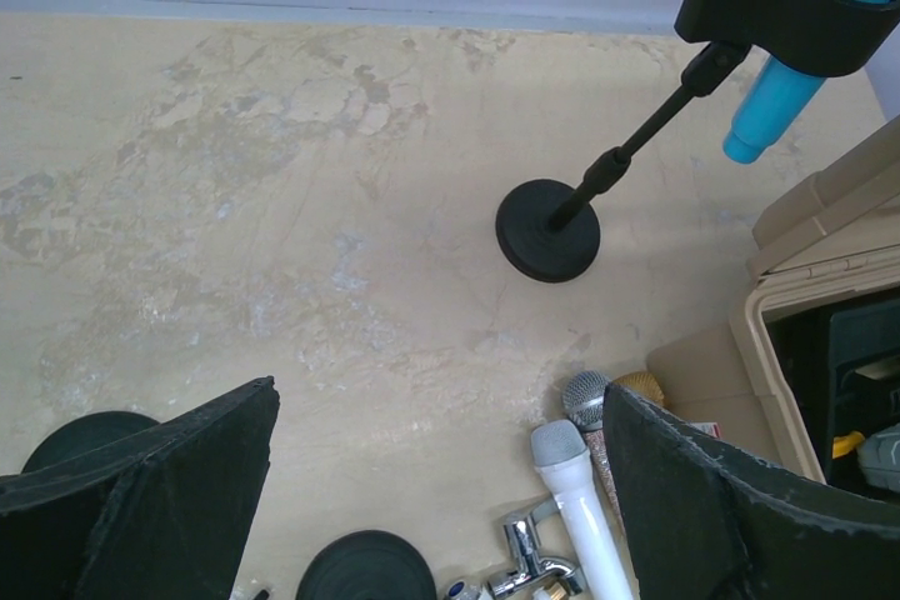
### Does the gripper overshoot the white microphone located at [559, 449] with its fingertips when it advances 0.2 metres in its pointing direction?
Yes.

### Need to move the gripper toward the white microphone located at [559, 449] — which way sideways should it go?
Right.

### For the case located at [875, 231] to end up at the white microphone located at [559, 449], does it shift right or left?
Left.

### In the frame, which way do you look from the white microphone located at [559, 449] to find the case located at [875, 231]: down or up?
Up.

